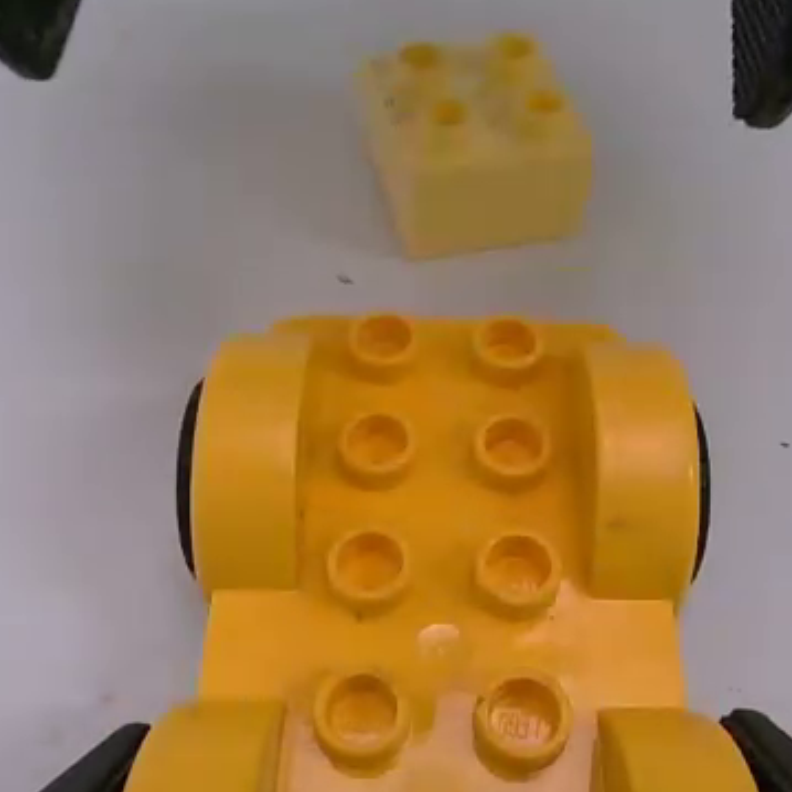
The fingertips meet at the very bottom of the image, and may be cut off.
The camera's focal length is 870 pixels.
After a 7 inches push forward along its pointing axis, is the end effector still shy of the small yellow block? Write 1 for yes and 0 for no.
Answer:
0
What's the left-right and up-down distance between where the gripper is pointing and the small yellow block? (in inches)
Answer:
right by 0.3 inches, up by 2.1 inches
